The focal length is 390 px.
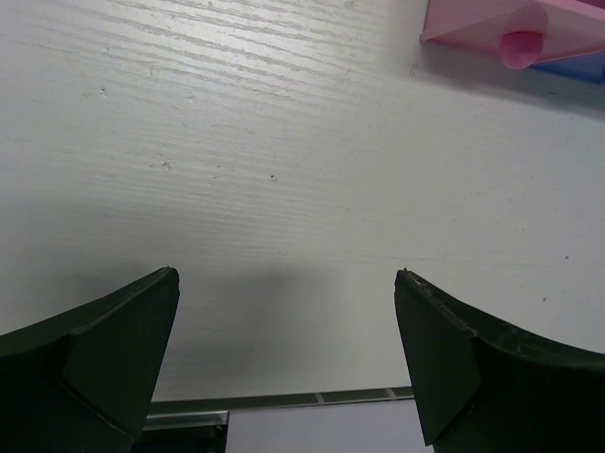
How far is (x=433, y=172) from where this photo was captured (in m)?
0.235

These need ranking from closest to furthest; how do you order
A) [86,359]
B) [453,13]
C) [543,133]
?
[86,359], [453,13], [543,133]

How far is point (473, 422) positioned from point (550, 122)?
0.239 metres

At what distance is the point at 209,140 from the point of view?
19.3 cm

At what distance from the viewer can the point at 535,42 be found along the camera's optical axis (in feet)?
0.606

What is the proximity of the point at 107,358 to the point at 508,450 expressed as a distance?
0.091 metres

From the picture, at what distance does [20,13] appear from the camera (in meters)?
0.160

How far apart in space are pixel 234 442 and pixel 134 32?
9.07 inches

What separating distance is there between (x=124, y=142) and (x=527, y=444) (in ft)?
0.609

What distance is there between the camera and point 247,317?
22.1cm

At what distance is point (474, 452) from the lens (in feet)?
0.267

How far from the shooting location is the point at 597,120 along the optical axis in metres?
0.264

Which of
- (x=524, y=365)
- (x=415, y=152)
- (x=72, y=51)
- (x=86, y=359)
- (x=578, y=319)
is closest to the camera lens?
(x=524, y=365)

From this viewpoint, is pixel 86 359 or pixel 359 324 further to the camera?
pixel 359 324

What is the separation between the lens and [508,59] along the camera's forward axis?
0.194 meters

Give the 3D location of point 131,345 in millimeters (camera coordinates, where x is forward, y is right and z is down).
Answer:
(109, -49, 34)

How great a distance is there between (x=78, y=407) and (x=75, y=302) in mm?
126

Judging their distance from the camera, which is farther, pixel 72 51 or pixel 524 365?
pixel 72 51

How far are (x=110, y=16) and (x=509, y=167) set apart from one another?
23.9cm

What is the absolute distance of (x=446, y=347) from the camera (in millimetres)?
96

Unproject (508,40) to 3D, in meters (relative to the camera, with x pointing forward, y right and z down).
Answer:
(0.189, 0.100, -0.090)

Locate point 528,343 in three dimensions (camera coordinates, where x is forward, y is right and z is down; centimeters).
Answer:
(7.8, 4.6, 2.4)

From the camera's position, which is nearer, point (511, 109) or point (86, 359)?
point (86, 359)
